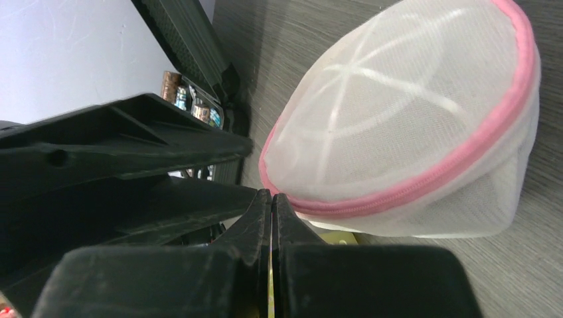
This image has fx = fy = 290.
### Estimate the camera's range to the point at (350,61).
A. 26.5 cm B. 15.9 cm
B

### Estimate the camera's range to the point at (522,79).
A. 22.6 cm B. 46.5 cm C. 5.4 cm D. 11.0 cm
D

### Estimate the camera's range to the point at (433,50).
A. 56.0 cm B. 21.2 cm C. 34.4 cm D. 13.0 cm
D

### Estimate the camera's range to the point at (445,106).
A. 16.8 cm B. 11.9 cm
B

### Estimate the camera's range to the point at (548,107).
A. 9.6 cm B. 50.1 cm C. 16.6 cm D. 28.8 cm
C

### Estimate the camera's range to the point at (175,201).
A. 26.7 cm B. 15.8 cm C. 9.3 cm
B

